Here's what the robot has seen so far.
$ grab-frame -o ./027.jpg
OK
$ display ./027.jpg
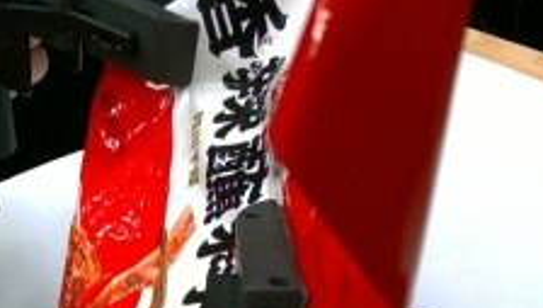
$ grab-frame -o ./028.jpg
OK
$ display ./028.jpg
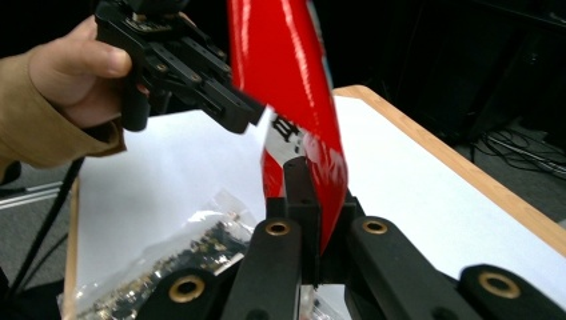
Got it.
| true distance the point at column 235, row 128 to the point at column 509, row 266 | 346 millimetres |
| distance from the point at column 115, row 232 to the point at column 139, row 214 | 32 millimetres |
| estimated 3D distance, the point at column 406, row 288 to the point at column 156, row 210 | 349 millimetres |
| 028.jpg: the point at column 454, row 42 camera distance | 1370 millimetres |
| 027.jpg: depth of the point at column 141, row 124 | 194 millimetres |
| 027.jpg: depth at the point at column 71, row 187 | 436 millimetres |
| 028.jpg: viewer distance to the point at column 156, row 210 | 352 millimetres |
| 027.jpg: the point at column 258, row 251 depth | 87 millimetres |
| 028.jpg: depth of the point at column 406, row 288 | 52 millimetres |
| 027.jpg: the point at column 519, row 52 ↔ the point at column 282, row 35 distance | 462 millimetres |
